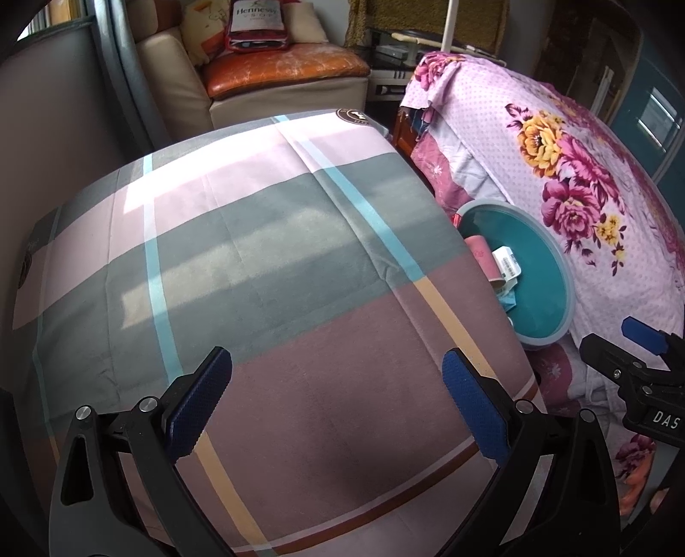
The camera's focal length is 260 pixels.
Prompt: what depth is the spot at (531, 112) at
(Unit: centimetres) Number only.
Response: 32.6

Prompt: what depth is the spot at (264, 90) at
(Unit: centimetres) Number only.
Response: 74.1

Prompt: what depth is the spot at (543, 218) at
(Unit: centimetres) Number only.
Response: 37.5

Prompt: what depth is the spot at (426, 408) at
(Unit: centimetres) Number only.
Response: 16.4

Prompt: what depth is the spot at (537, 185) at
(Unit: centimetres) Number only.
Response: 36.3

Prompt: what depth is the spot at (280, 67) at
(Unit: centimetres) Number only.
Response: 71.4

